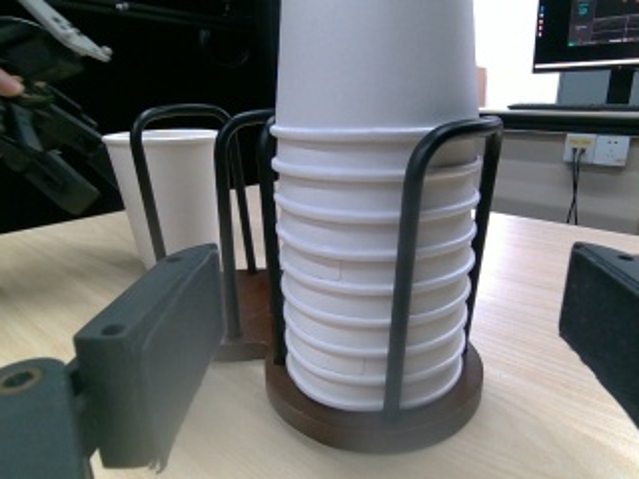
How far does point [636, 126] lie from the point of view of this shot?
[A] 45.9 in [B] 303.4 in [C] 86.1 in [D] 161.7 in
[A] 45.9 in

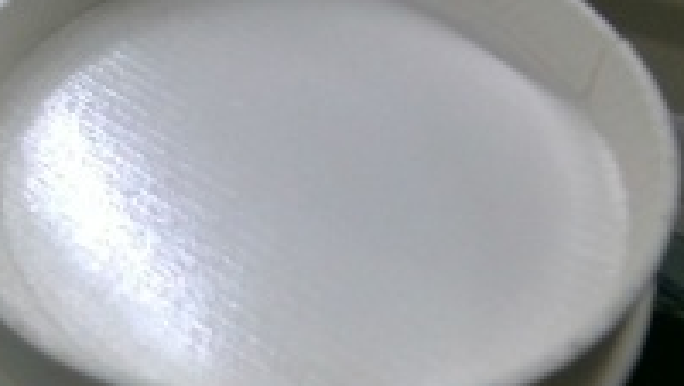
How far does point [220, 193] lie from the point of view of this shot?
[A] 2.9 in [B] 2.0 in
[A] 2.9 in

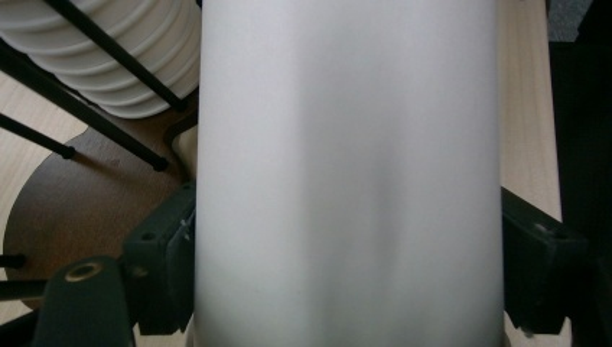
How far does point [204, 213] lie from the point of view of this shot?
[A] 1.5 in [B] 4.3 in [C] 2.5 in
[C] 2.5 in

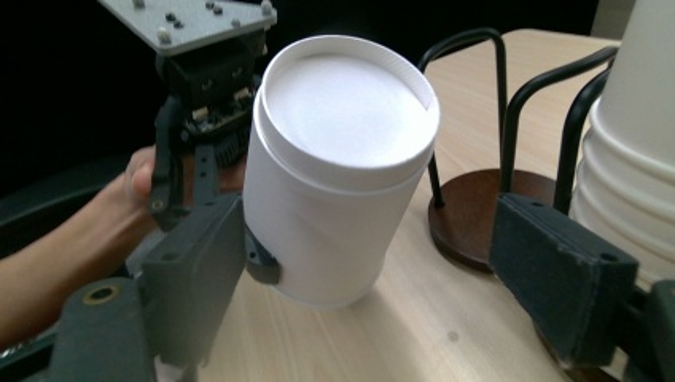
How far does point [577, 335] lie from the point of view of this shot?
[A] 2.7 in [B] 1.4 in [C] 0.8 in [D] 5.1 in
[A] 2.7 in

